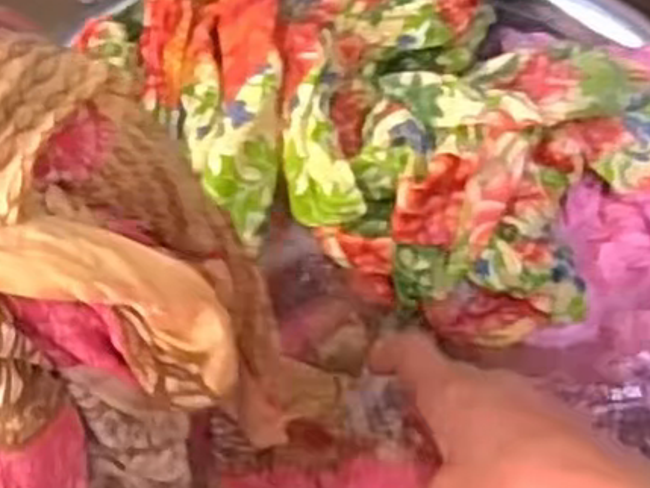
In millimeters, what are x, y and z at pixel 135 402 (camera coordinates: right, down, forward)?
(-52, 43, 278)

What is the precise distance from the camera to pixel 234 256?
15.10 inches

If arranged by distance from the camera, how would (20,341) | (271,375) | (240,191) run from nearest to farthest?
1. (20,341)
2. (271,375)
3. (240,191)

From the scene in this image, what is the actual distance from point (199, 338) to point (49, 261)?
0.160 feet

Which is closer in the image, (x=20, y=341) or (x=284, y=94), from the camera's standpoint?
(x=20, y=341)

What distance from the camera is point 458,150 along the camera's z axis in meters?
0.754

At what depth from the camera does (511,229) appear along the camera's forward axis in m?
0.758

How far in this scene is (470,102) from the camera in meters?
0.759

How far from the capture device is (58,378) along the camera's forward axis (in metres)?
0.254

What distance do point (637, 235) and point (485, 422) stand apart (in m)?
0.378

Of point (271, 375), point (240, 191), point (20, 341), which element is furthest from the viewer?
point (240, 191)

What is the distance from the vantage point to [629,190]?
796 mm

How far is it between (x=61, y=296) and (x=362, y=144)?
549mm

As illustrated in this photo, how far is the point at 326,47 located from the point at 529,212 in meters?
0.186

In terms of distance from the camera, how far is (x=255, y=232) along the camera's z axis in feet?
2.423

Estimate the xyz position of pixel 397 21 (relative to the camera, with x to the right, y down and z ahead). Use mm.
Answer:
(53, -167, 819)

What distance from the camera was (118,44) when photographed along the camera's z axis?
2.616ft

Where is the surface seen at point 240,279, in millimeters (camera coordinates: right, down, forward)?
(-32, 14, 391)

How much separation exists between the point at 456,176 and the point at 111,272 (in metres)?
0.539

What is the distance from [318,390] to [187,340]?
487 millimetres

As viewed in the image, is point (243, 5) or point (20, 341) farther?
point (243, 5)

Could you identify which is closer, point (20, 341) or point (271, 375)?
point (20, 341)

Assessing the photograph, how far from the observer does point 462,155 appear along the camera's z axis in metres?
0.752
